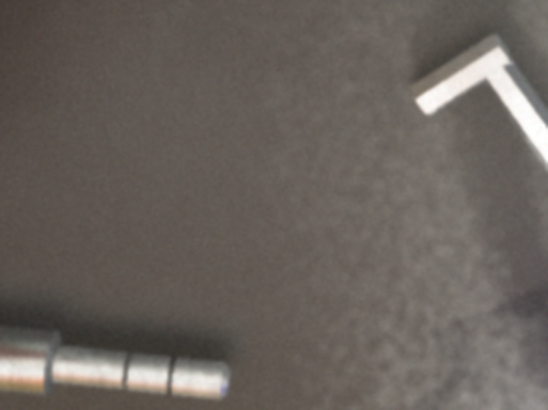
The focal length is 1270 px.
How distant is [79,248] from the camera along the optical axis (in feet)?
0.72

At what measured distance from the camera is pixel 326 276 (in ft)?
0.71

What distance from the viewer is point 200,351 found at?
22.7 centimetres

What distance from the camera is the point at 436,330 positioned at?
0.22 m

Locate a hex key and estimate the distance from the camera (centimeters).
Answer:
(526,117), 19.3 centimeters

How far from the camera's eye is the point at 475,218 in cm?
20.8

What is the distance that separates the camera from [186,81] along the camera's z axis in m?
0.20

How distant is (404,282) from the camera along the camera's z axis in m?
0.22
